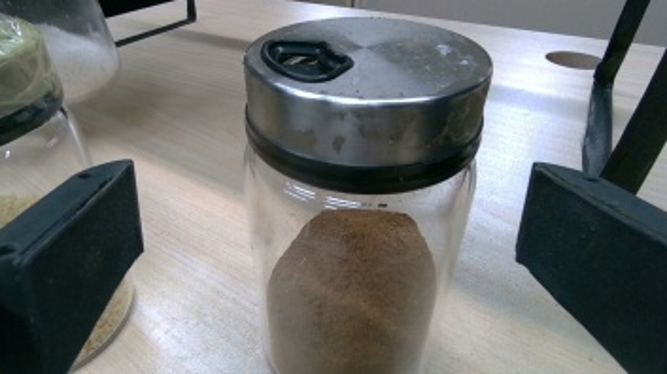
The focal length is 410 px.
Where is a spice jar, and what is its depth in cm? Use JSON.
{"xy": [367, 85], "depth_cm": 7.8}
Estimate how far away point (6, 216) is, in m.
0.109
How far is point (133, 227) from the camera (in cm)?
8.9
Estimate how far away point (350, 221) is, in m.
0.087
